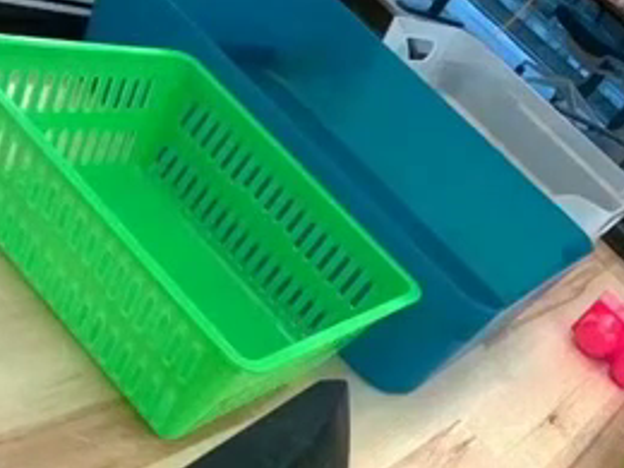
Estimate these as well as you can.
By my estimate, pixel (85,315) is 26.7 cm from the camera.
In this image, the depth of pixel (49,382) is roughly 26.0 cm.
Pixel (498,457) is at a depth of 35.2 cm.
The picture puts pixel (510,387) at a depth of 40.6 cm.
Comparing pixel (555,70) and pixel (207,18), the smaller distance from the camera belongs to pixel (207,18).
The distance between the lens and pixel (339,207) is 31.3 cm.
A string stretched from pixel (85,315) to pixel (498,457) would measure 19.7 cm.
